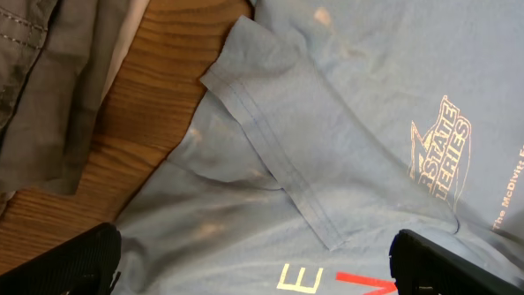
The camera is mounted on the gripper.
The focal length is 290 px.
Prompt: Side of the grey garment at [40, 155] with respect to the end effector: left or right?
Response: left

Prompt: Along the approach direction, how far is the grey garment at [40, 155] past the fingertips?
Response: 4.3 cm

